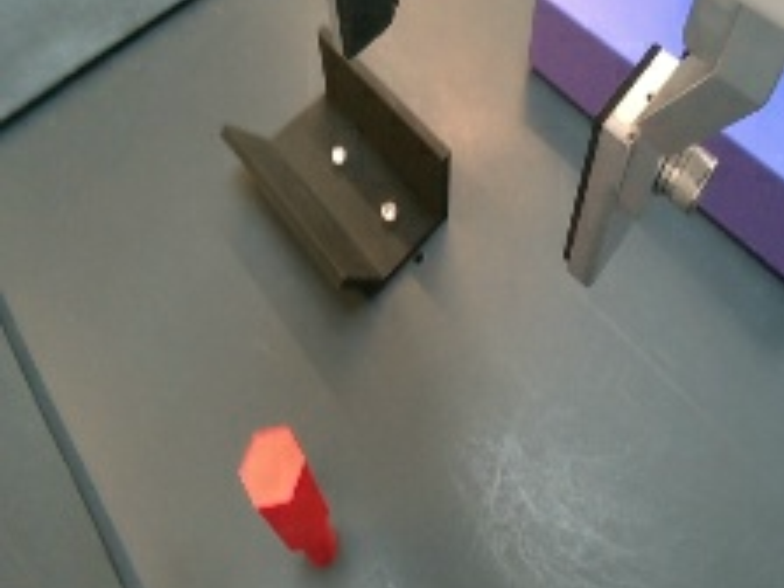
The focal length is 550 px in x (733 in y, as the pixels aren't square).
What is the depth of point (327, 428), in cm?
30.0
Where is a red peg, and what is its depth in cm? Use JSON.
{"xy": [274, 474], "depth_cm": 19.1}
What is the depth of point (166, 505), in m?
0.28
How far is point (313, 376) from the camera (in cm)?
31.3
